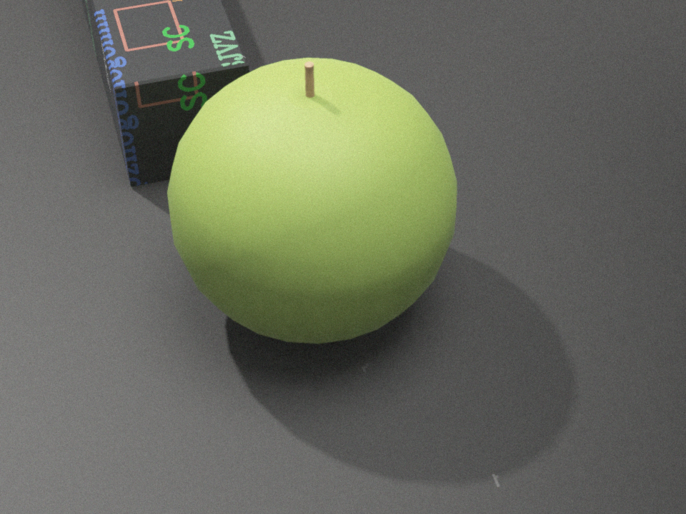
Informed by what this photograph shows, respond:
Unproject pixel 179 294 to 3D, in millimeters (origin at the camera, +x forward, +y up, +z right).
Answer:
(396, -12, -51)

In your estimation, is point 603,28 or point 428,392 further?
point 603,28

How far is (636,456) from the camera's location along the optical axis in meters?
0.35

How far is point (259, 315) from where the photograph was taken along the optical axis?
0.35m

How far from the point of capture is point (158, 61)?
16.15 inches

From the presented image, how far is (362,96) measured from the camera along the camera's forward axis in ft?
1.13

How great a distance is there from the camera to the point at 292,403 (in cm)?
36.5

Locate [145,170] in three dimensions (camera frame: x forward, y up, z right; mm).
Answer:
(428, 29, -67)

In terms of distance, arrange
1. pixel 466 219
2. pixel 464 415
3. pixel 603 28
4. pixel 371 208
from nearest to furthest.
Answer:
pixel 371 208, pixel 464 415, pixel 466 219, pixel 603 28

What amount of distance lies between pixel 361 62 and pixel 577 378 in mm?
167

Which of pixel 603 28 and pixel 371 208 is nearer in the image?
pixel 371 208

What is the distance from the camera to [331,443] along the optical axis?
35.5 centimetres

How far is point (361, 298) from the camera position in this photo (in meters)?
0.34

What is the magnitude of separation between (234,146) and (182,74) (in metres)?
0.08

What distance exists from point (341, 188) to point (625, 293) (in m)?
0.12

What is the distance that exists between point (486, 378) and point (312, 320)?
6.0 cm

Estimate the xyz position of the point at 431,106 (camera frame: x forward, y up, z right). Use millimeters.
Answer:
(462, 55, 32)

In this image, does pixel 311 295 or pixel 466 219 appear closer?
pixel 311 295

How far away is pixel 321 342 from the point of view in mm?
361

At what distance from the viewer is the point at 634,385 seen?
14.54 inches

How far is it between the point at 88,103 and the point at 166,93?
67mm

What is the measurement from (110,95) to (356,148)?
0.449 ft

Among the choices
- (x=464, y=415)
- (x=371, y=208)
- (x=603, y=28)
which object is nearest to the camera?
(x=371, y=208)
